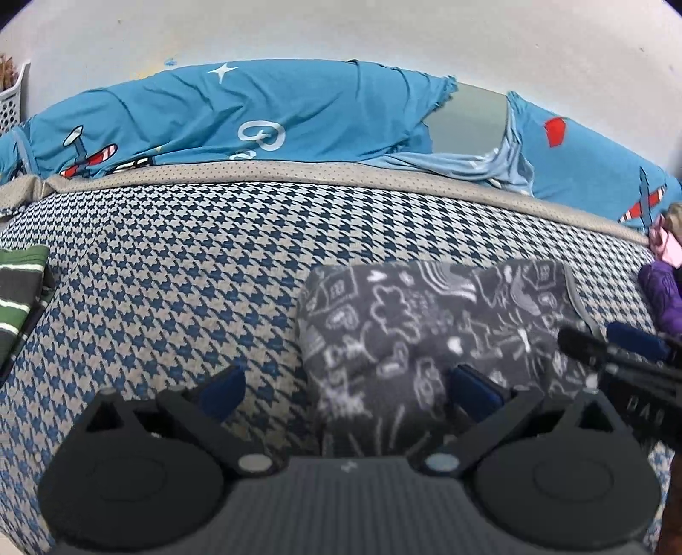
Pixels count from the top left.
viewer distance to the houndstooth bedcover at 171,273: 11 in
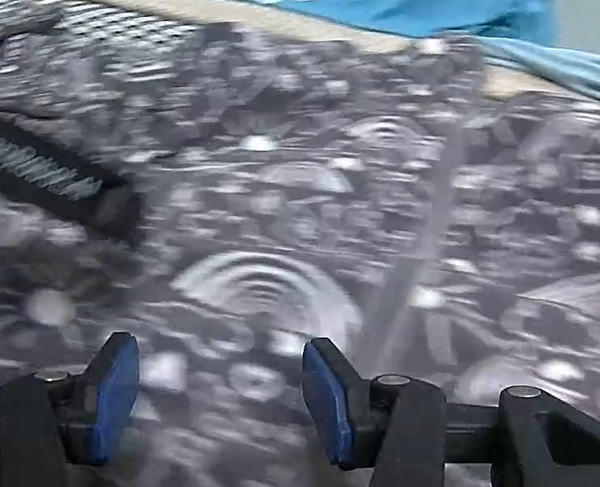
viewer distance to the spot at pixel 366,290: 9 in
